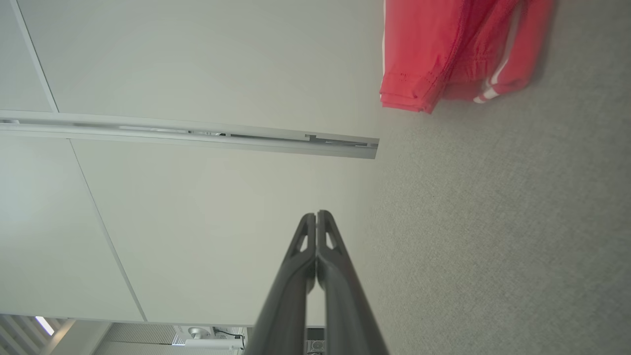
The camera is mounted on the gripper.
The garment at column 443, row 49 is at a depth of 17.2 centimetres.
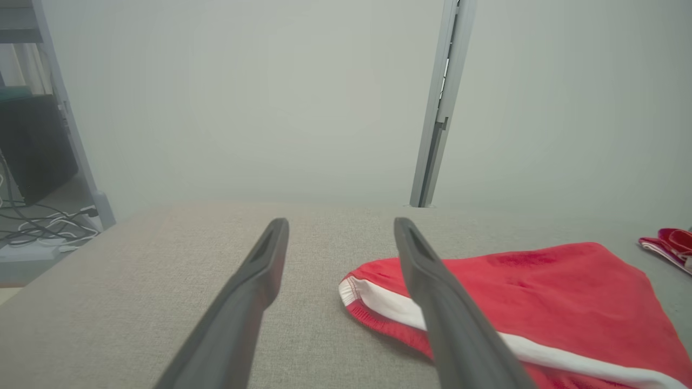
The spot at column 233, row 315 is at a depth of 6.3 centimetres.
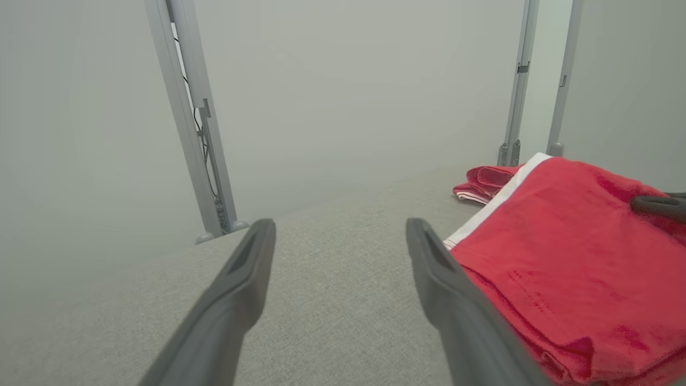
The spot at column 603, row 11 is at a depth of 80.8 centimetres.
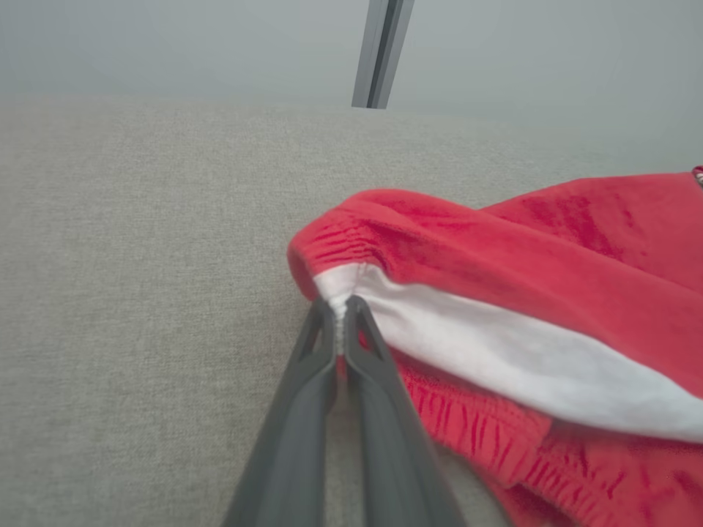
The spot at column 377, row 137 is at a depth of 30.2 centimetres.
